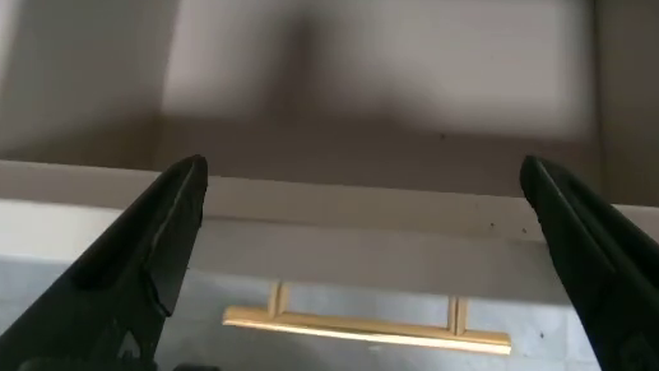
[INFO] true distance the spot at x=414, y=89 to the spot at x=228, y=97 (cm): 14.1
[INFO] depth of the spot at x=414, y=89 (cm): 30.2
[INFO] the spot at x=459, y=98 to the spot at x=369, y=80 dist (cm): 6.7
[INFO] spatial distance the spot at x=514, y=124 to the spot at x=394, y=116 (cm): 8.5
[INFO] the spot at x=335, y=110 depth from viewpoint (cm): 30.7
